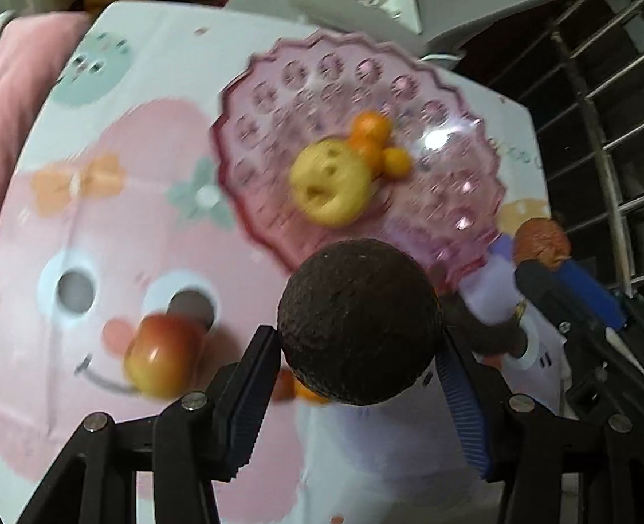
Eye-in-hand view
In this image, the depth of the surface at (585, 289) is roughly fourteen centimetres.
In this image, the depth of the surface at (474, 8) is roughly forty-three centimetres.
In this image, the depth of the surface at (448, 486) is roughly thirty centimetres.
In this image, the depth of the surface at (466, 390) is roughly eight centimetres.
In this image, the depth of the surface at (556, 183) is roughly fifty-four centimetres.
In this image, the depth of the surface at (484, 33) is roughly sixty-nine centimetres.
